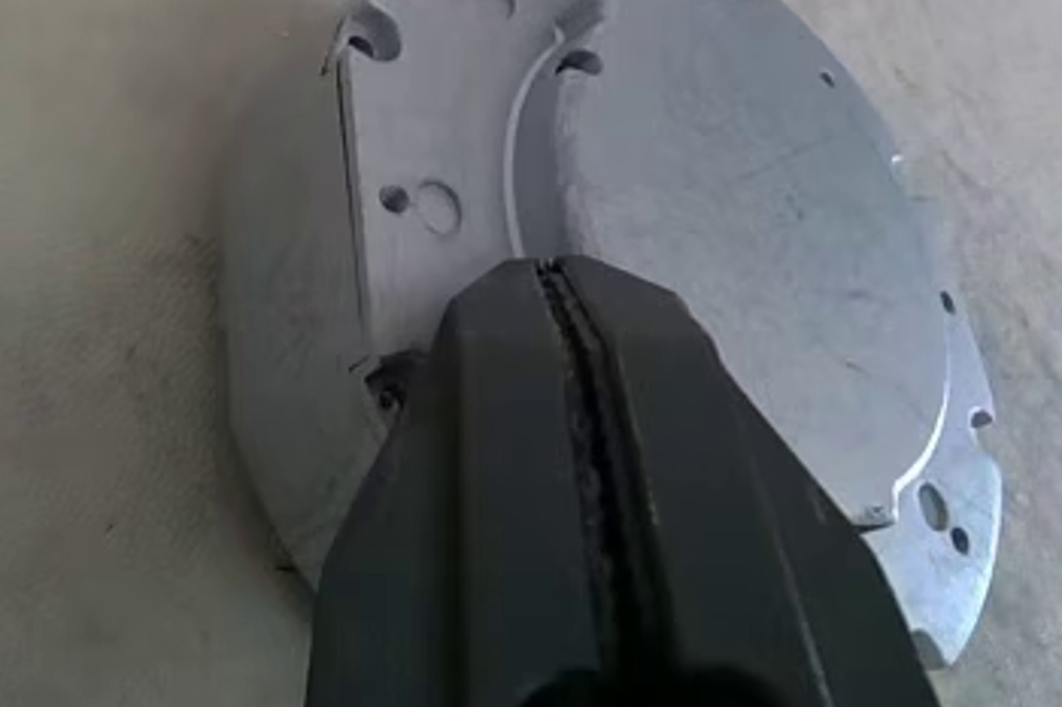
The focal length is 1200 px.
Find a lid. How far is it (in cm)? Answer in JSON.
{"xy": [714, 168], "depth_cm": 12.6}
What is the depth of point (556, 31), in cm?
12.6
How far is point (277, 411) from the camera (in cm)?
11.3
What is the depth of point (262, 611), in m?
0.115
